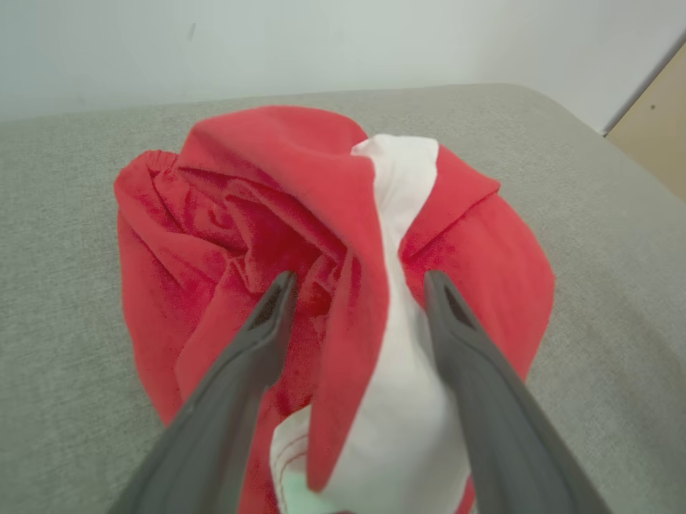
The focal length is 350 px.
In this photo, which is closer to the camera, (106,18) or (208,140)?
(208,140)

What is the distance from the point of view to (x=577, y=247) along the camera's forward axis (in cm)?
28.7

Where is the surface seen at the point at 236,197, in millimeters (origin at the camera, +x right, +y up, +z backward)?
(-38, 22, -129)

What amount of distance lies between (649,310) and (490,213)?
234 millimetres

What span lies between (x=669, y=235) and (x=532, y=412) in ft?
1.459

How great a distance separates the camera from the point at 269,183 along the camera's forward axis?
11.2 centimetres

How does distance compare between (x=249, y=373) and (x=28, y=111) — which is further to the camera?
(x=28, y=111)

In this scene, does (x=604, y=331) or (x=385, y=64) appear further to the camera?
(x=385, y=64)

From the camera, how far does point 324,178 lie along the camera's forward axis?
0.099 meters

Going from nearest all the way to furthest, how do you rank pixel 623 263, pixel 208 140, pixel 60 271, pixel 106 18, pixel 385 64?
pixel 208 140
pixel 60 271
pixel 623 263
pixel 106 18
pixel 385 64

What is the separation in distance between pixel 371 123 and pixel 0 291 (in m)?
0.307

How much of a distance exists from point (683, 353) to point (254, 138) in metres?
0.346

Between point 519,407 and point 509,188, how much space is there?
11.80 inches

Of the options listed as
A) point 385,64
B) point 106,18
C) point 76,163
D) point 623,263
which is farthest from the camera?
point 385,64

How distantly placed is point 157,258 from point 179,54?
0.341m

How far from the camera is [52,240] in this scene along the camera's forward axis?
17.7cm

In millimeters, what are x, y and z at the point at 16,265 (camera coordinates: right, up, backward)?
(-155, -4, -164)

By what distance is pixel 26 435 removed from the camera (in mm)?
123

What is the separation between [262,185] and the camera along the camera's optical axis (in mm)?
116

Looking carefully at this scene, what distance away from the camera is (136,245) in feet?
0.536

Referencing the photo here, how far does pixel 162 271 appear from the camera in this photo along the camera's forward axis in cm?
15.7

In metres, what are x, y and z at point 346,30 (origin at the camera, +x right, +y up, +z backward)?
(0.006, 0.303, -0.466)

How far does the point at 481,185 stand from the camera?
14.7 centimetres
